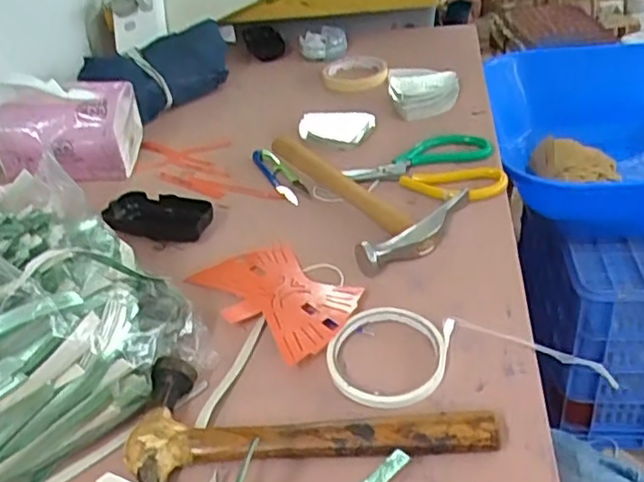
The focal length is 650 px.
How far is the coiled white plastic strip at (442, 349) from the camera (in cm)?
47.4
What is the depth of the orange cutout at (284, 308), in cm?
55.3
